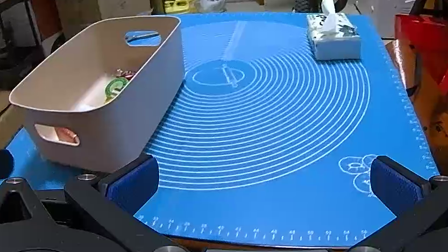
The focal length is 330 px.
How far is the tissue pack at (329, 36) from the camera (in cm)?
66.6
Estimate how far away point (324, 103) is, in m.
0.545
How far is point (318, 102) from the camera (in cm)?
54.9
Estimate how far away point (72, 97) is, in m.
0.531
